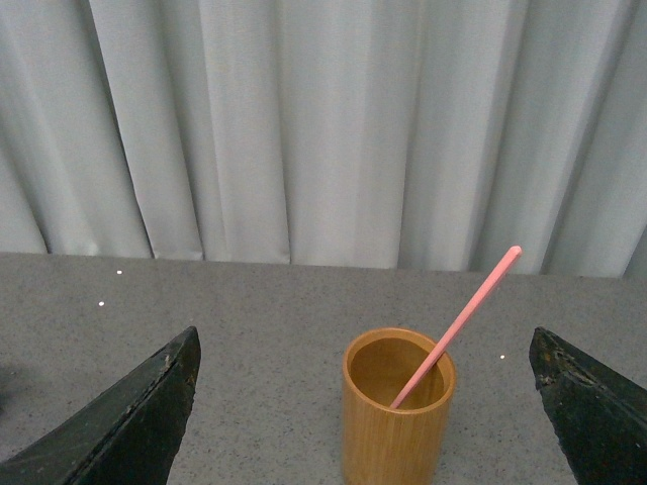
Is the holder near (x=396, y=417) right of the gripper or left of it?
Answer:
right
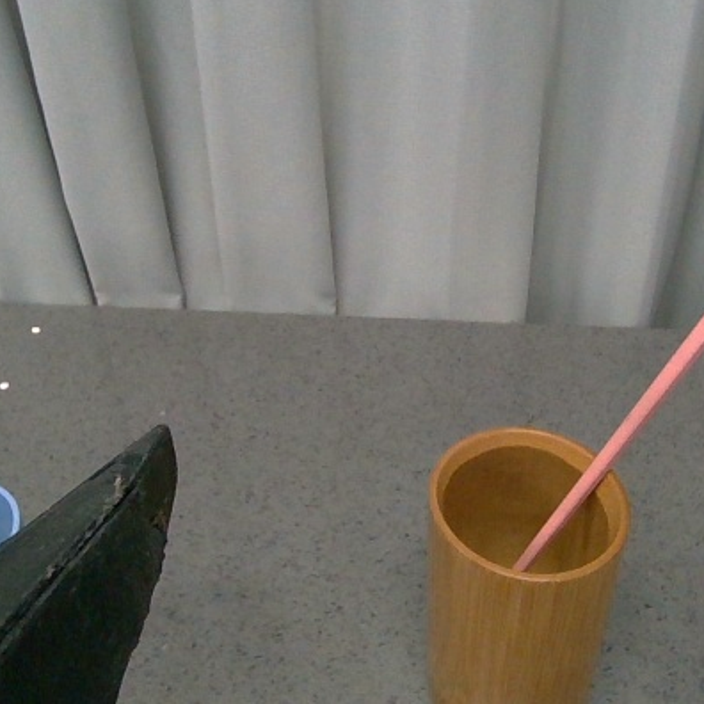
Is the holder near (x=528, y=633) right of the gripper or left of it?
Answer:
right
